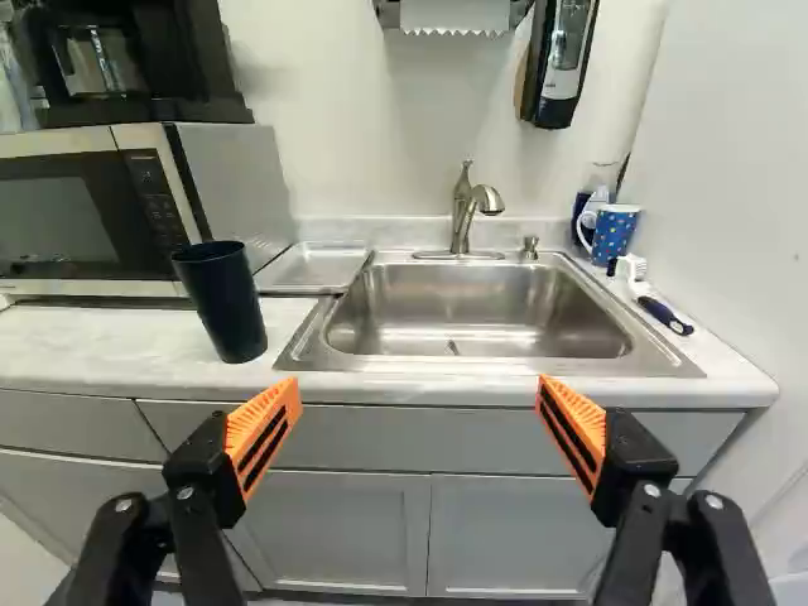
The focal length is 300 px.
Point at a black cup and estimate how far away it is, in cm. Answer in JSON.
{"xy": [215, 272], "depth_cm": 38.4}
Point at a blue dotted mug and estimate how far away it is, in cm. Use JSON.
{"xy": [615, 220], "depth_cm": 70.1}
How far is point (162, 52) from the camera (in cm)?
50.9
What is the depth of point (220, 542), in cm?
8.9
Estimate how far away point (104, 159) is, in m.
0.457
